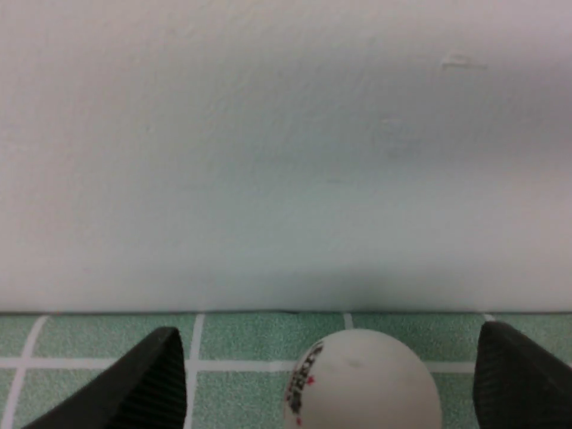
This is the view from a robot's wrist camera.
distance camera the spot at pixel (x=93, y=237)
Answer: approx. 14.6 centimetres
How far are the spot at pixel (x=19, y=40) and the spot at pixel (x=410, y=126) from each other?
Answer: approx. 7.7 centimetres
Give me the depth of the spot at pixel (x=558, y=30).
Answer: approx. 9.9 centimetres
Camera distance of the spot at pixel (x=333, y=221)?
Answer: approx. 14.4 centimetres
